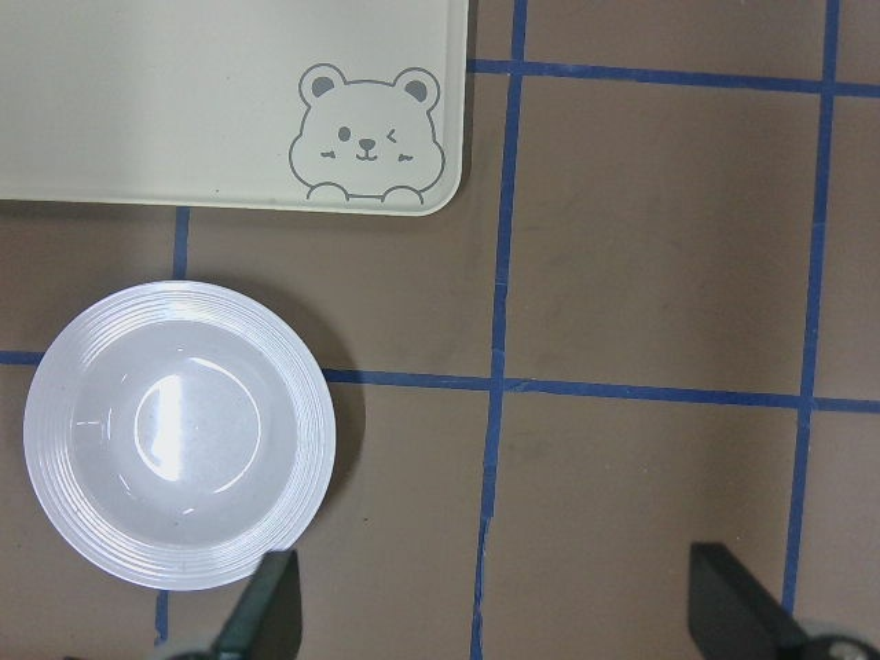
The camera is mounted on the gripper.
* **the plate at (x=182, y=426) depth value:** 0.480 metres
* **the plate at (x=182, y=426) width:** 0.222 metres
